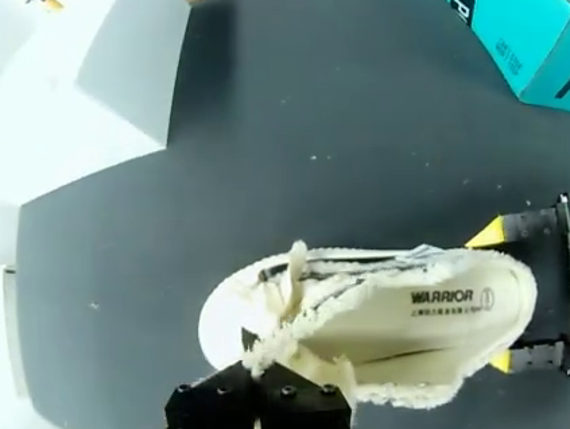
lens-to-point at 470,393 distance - 6.8 inches
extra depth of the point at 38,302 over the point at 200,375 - 2.9 inches
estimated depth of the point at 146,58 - 10.1 inches
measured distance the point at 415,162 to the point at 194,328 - 10.0 inches
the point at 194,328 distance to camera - 9.4 inches
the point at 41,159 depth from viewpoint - 9.6 inches
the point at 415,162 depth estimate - 9.3 inches
